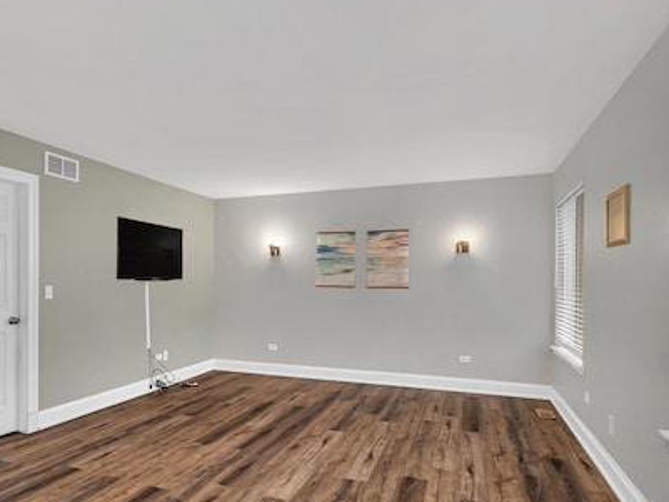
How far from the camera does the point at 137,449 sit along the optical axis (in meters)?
3.15

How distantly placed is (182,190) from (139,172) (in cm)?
89

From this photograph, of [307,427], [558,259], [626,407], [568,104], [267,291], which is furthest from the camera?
[267,291]

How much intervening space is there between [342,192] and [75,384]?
150 inches

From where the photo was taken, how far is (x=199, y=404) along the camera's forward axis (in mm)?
4389

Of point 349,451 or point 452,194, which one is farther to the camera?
point 452,194

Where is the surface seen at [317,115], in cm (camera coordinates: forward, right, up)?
(327, -14, 98)

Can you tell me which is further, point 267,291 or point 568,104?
point 267,291

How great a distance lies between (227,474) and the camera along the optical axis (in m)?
2.79

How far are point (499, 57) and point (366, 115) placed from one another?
3.37 ft

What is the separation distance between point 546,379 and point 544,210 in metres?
1.90

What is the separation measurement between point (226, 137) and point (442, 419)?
3.28m

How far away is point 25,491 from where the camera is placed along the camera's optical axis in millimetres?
2453

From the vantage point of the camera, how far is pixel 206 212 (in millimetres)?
6125

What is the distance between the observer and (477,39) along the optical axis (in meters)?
2.32

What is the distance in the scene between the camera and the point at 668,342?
84.8 inches

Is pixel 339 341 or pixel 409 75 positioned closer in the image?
pixel 409 75

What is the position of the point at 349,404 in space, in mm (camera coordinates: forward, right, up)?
(4544, 144, -1664)

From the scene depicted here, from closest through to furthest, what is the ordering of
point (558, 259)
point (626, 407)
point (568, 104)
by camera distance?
point (626, 407)
point (568, 104)
point (558, 259)

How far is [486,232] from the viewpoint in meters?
5.26

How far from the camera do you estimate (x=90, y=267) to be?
413 centimetres

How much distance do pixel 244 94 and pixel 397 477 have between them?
276cm

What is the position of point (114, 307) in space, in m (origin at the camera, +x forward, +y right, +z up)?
(4.39, -2.36, -0.61)
